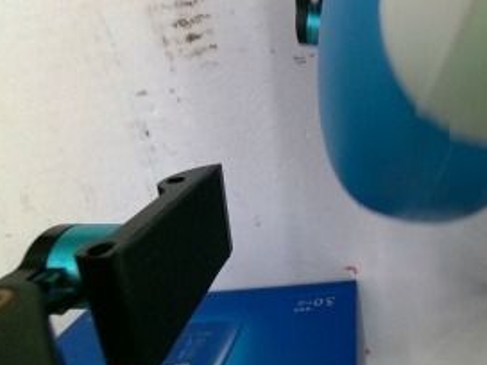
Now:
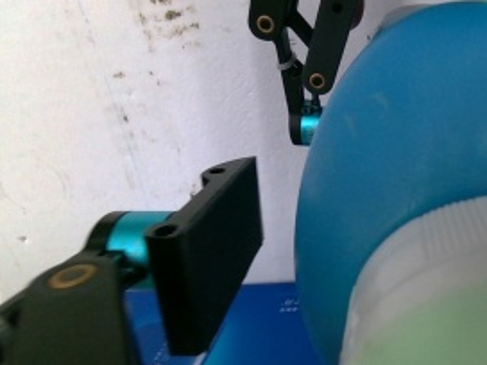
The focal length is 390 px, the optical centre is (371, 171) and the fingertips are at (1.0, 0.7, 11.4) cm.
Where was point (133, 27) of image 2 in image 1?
[156, 50]
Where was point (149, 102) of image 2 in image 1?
[169, 118]
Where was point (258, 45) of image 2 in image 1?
[273, 62]
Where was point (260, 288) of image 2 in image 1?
[272, 292]
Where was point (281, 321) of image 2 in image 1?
[297, 321]
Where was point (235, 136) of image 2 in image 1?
[249, 148]
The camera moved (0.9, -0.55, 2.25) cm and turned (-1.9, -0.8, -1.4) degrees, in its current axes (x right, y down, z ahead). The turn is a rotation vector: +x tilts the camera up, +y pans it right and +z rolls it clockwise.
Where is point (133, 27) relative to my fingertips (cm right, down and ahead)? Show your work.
Same point in image 1: (156, 50)
Lens distortion: small
Corrected for the turn = (156, 50) rotated by (1.9, 0.8, 1.4) degrees = (164, 31)
Shift in x = 164 - 133 = 31 px
Pixels from centre = 164 - 371 = -207 px
Depth = (focal length * move right - pixels from centre * move ahead) / shift = (390 * 0.9 - (-207) * 2.25) / 31 = (351 - (-465.75)) / 31 = 816.75 / 31 = 26.3 cm
Right of the camera ~ -16.2 cm
Down from the camera ~ -9.9 cm
Offset = (right, down, depth) - fingertips = (-16.2, -9.9, 26.3) - (1.0, 0.7, 11.4) = (-17.2, -10.6, 14.9) cm
Between the fingers? no
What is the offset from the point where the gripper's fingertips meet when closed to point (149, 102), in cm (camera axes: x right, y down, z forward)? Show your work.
Same point in image 1: (169, 118)
Lens distortion: small
Corrected for the turn = (169, 118) rotated by (1.9, 0.8, 1.4) degrees = (176, 100)
Shift in x = 176 - 149 = 27 px
Pixels from centre = 176 - 371 = -195 px
Depth = (focal length * move right - pixels from centre * move ahead) / shift = (390 * 0.9 - (-195) * 2.25) / 27 = (351 - (-438.75)) / 27 = 789.75 / 27 = 29.2 cm
Right of the camera = (x - centre x) * depth / focal length = (149 - 371) * 29.2 / 390 = -16.6 cm
Down from the camera = (y - centre y) * depth / focal length = (102 - 171) * 29.2 / 390 = -5.2 cm
Offset = (right, down, depth) - fingertips = (-16.6, -5.2, 29.2) - (1.0, 0.7, 11.4) = (-17.6, -5.9, 17.8) cm
Between the fingers? no
